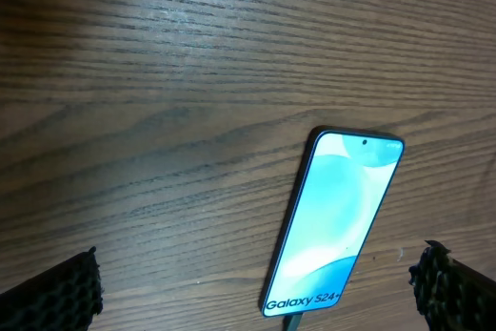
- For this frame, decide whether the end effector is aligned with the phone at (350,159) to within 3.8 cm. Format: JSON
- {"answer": false}
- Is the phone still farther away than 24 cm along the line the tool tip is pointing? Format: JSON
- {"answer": false}
